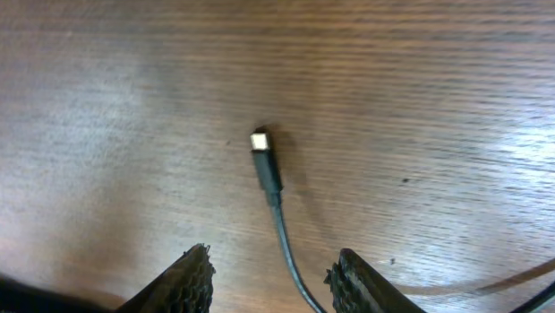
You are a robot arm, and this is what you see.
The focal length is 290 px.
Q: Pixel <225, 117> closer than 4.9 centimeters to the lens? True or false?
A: False
